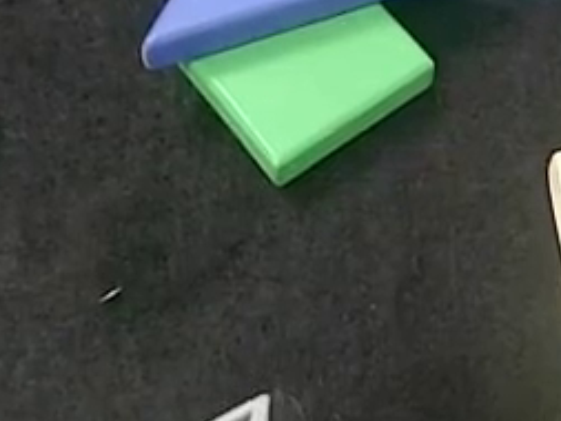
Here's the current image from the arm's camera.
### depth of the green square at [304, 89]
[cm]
Its depth is about 17.4 cm.

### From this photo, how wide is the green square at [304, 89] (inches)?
Somewhere near 0.9 in.

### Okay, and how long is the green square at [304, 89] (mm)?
Probably 35 mm.

